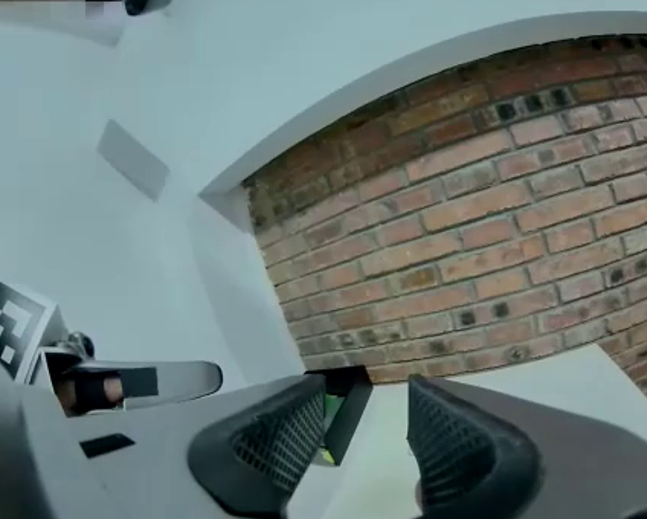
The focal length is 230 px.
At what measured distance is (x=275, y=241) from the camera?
0.71m

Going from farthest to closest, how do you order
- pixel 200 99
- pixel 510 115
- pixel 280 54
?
1. pixel 200 99
2. pixel 280 54
3. pixel 510 115

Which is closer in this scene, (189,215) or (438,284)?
(438,284)

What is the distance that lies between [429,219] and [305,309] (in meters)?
0.44

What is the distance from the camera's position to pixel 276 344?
70.4 cm

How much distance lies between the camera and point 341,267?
0.61m

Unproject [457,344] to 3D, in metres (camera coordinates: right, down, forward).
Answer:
(0.322, 0.211, 0.485)

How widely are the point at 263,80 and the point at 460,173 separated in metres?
0.49

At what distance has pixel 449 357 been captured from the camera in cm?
49.9

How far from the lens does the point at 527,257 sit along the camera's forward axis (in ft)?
1.25

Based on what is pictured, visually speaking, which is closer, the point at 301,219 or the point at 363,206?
the point at 363,206

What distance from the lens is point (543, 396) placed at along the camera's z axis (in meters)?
0.29

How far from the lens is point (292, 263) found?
68.9 centimetres

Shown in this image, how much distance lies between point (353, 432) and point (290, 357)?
32.5 centimetres

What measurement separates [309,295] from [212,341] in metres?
0.29

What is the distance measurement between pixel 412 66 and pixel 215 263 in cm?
67.5

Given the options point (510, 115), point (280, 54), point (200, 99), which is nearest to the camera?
point (510, 115)

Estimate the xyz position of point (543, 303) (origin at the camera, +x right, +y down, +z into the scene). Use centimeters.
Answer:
(48.6, 10.0, 36.9)

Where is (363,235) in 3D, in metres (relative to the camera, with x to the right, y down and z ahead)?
(0.100, -0.059, 0.563)

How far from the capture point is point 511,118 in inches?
13.67

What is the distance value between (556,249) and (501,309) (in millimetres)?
183

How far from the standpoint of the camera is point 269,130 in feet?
1.53

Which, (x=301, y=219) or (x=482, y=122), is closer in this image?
(x=482, y=122)
